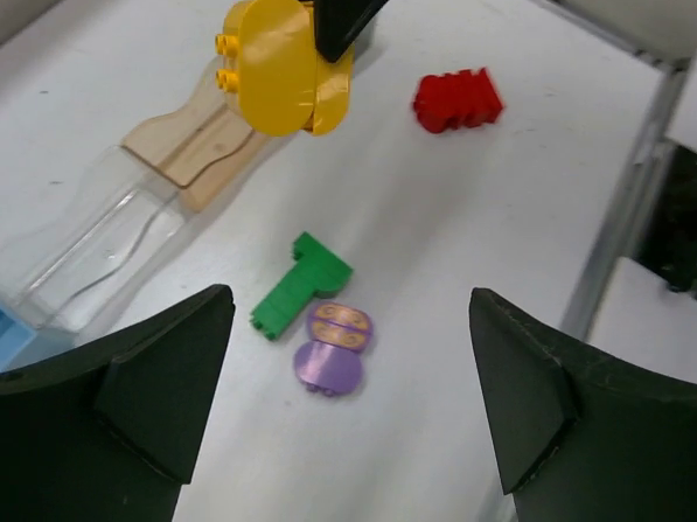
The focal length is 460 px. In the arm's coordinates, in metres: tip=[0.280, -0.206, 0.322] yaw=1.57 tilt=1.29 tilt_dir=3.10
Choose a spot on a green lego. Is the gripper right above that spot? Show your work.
Green lego: at (320, 273)
Spot straight below the gripper: (312, 389)
Error right in the image ≈ 0.002 m
Error up in the image ≈ 0.107 m
Image right, in the arm's axes = (cos(yaw), sin(yaw)) = (cos(1.57), sin(1.57)) = (0.001, 1.000)
Image up, in the arm's axes = (-sin(yaw), cos(yaw)) = (-1.000, 0.001)
Move = error right × image right + error up × image up = 0.002 × (0.001, 1.000) + 0.107 × (-1.000, 0.001) = (-0.107, 0.002) m
Target = tip + move = (0.280, -0.206) + (-0.107, 0.002) = (0.173, -0.204) m
Distance to move = √((-0.107)² + 0.002²) = 0.107 m
Lined up (within 0.02 m)? 0.107 ≥ 0.02, so no
